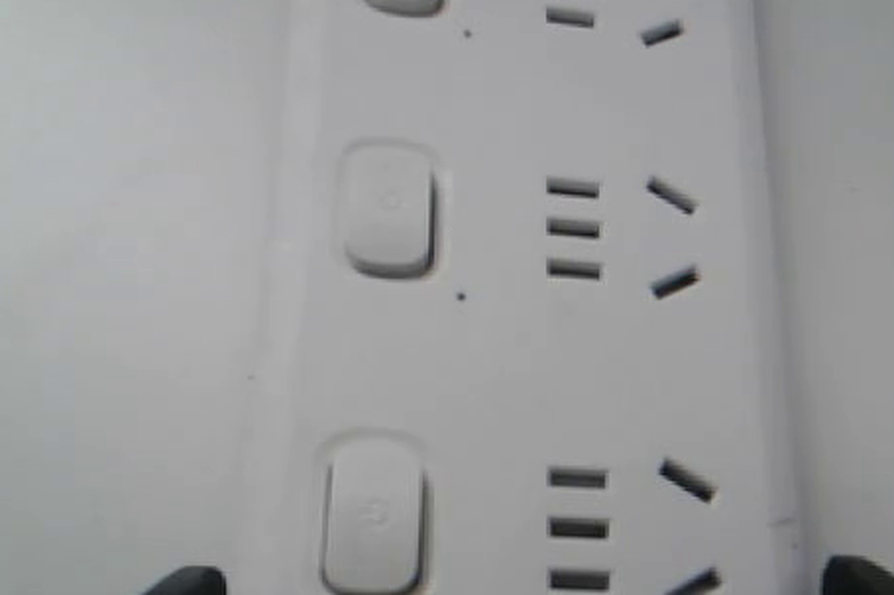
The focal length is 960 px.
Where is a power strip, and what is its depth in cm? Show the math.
Location: (517, 580)
Endpoints: (256, 402), (782, 402)
Span in the image = 782 - 256 = 526 px
Physical span ≈ 6.9 cm
Depth = focal length * physical span / span in the image = 960 * 6.9 / 526 = 12.6 cm
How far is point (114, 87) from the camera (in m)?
0.159
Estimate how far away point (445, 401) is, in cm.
12.2
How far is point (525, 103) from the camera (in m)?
0.139
